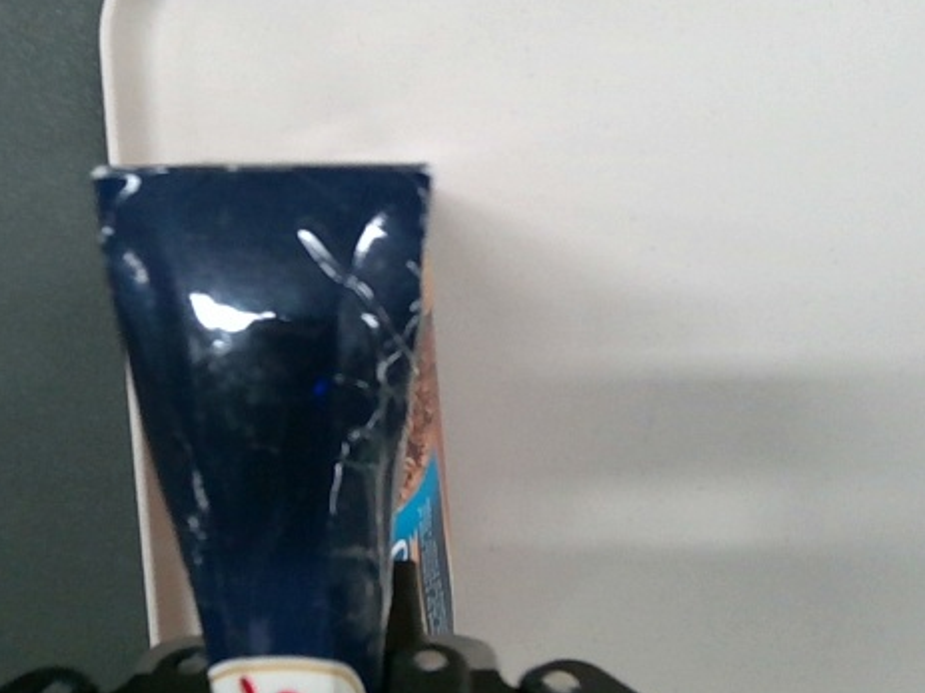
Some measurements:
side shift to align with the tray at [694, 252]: 99 millimeters to the right
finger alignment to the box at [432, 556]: 24 millimeters to the right / 3 millimeters up
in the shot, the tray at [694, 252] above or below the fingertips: above
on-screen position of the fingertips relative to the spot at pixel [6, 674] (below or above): above
